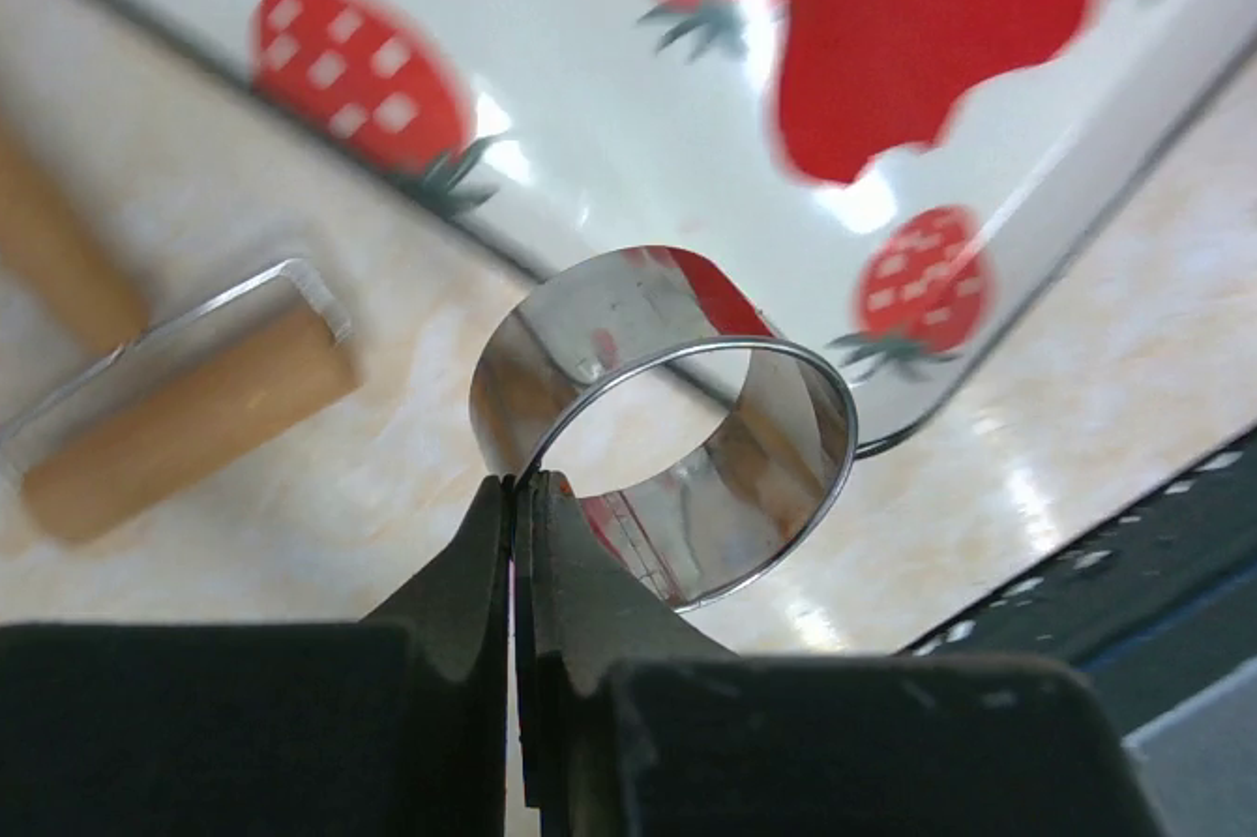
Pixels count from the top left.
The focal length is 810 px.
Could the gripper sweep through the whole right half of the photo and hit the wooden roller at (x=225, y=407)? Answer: no
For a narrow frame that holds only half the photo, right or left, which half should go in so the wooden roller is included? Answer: left
